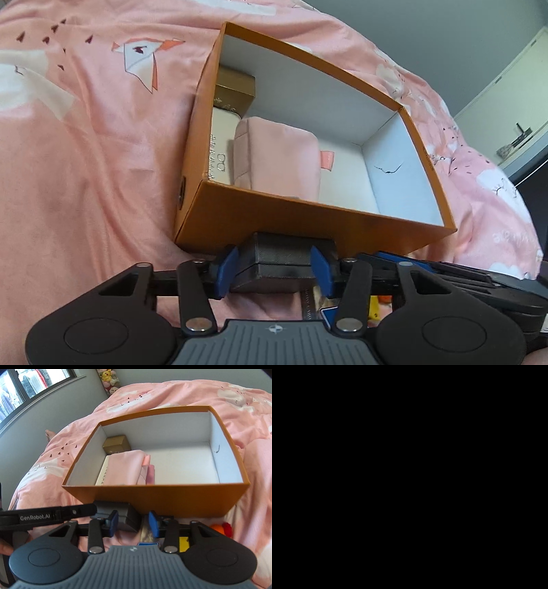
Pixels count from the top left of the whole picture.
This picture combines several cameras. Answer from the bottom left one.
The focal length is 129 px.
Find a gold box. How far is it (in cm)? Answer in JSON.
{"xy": [117, 444], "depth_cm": 32.5}
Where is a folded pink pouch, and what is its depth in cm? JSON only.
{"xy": [125, 468], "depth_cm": 25.9}
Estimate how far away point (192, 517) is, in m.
0.219
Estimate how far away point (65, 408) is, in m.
1.211
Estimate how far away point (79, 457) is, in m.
0.255
